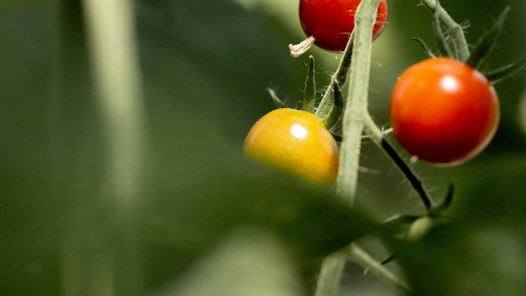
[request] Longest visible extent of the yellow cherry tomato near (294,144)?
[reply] 2.1 centimeters
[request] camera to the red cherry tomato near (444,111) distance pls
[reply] 28.3 centimeters
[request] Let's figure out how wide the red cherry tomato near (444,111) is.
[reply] 2.5 centimeters
